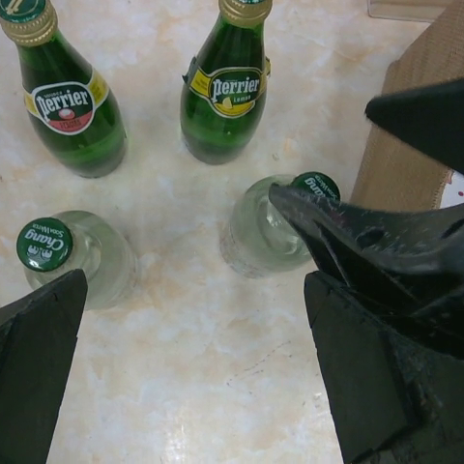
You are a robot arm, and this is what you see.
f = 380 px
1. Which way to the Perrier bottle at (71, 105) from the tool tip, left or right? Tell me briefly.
Left, judging by the image.
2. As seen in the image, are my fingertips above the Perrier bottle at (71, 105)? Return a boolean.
False.
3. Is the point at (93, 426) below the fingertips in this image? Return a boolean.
True.
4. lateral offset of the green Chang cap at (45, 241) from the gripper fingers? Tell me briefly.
From here, 71 millimeters left.
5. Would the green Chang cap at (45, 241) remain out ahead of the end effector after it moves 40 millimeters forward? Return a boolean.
false
